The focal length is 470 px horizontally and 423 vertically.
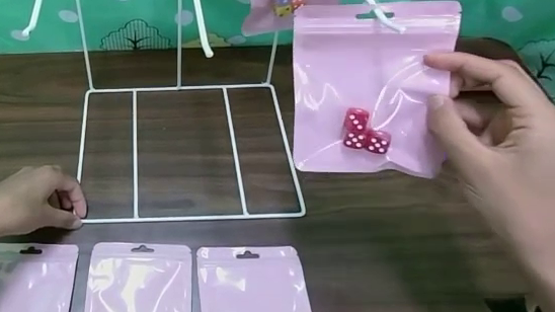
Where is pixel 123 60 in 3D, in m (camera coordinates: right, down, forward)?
(-0.218, -0.152, 0.647)

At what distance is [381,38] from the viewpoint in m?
0.36

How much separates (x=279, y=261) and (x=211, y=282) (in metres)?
0.07

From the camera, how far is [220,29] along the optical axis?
65.2 centimetres

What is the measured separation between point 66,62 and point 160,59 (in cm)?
14.2

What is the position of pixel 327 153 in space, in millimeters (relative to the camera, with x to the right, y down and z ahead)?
(36, -4, 389)

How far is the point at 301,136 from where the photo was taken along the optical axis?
38.6 centimetres

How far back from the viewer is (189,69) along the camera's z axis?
688 millimetres

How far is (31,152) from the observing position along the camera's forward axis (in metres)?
0.54

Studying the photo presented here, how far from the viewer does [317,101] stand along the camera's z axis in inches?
14.76

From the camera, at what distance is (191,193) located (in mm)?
550

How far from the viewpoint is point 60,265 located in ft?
1.54

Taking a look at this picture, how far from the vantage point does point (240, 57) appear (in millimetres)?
705

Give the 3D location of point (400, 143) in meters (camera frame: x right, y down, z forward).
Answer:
(0.088, -0.013, 0.389)
